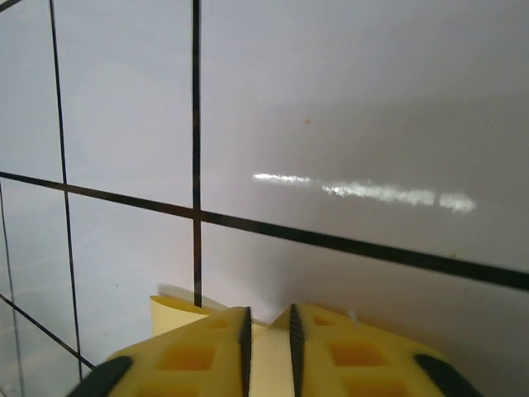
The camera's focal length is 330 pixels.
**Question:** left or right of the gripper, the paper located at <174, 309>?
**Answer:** left

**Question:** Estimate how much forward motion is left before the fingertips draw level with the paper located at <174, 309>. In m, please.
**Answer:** 0.027 m

